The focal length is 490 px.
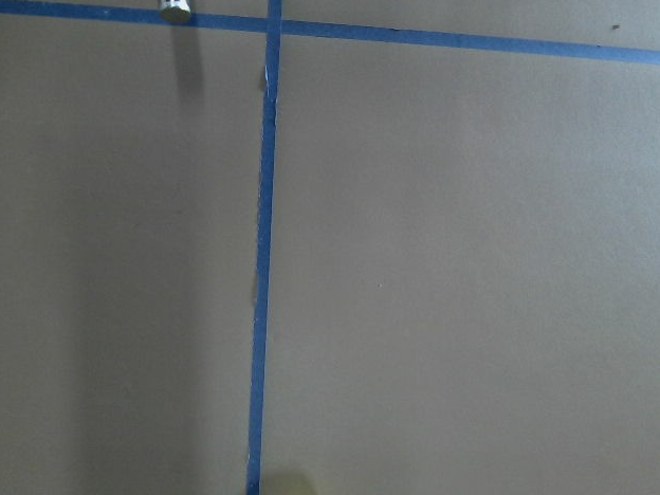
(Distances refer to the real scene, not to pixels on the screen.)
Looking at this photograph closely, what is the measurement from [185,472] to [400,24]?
0.371m

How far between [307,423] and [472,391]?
13.1 centimetres

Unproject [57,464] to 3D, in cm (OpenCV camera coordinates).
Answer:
(-20.2, 16.1, 36.2)

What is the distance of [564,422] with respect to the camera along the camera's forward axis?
38.9 cm

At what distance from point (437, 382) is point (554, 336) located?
0.100m

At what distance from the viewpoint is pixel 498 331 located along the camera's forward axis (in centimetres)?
38.0

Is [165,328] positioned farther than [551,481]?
No

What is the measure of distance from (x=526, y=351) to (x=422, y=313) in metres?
0.089

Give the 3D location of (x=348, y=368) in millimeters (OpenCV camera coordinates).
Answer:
(14, 93, 374)

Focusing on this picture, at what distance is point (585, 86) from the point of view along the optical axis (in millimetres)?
373

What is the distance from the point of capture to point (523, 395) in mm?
385

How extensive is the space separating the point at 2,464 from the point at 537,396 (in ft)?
1.340

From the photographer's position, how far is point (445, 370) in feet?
1.244

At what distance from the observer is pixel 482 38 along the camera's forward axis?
1.201 feet

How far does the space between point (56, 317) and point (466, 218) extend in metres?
0.312

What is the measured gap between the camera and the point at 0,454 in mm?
359

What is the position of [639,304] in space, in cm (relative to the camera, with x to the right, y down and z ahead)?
(24.7, 4.5, 38.7)

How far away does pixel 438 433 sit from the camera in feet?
1.252

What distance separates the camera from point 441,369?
37.9 cm

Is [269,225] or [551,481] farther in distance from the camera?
[551,481]

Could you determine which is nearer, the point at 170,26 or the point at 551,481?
the point at 170,26
